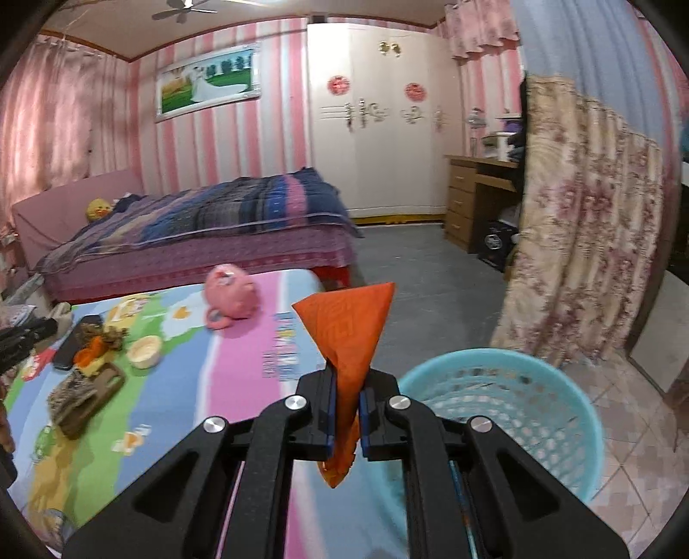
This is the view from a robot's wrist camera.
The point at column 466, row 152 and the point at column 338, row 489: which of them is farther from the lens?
It's the point at column 466, row 152.
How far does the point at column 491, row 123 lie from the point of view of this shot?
It's roughly 6.0ft from the lens.
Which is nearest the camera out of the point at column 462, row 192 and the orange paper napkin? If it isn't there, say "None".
The orange paper napkin, I think.
